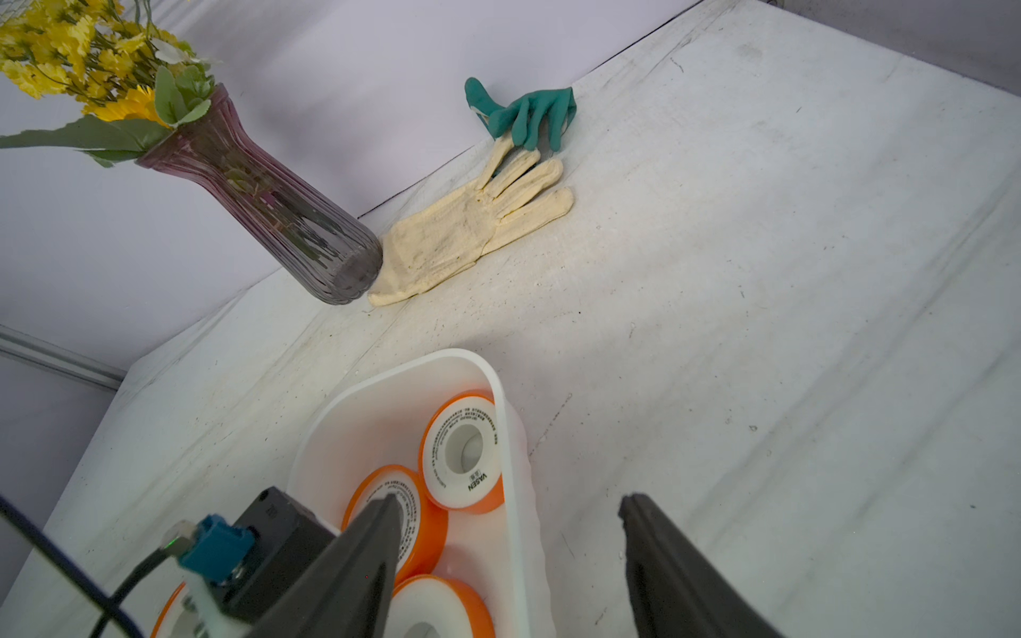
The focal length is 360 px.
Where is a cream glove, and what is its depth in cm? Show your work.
Pixel: (434, 244)
Opposite edges: (383, 257), (559, 160)
Apparent size = √((559 - 383)² + (257 - 160)²) = 201 px
Actual size ≈ 23.2 cm
Distance = focal length · actual size / apparent size = 360 · 23.2 / 201 = 41.6 cm
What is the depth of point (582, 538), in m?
0.21
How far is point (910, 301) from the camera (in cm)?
19.8
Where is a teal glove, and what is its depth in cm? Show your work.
Pixel: (551, 105)
Opposite edges: (474, 111), (571, 121)
Apparent size = √((571 - 474)² + (121 - 111)²) = 98 px
Actual size ≈ 11.7 cm
Distance = focal length · actual size / apparent size = 360 · 11.7 / 98 = 43.0 cm
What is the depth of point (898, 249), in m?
0.21
